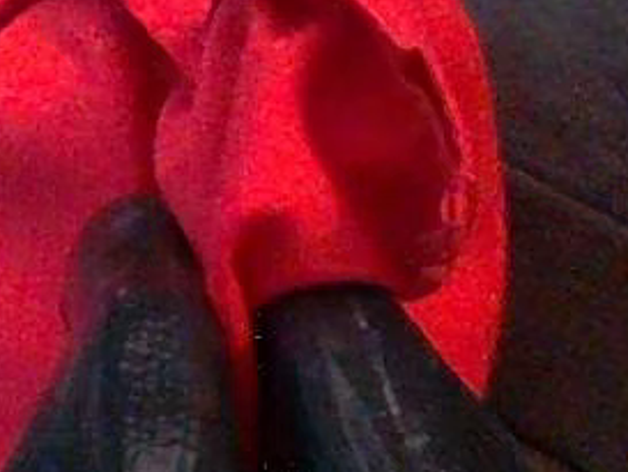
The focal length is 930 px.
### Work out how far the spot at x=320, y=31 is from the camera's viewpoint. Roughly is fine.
around 75 mm

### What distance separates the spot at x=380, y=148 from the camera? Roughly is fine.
around 76 mm

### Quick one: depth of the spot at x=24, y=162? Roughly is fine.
around 126 mm

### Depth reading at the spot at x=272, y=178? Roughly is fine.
around 73 mm

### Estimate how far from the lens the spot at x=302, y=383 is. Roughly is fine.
around 66 mm

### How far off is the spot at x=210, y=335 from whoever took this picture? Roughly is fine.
around 67 mm

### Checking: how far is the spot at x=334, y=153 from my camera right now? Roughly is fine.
around 76 mm

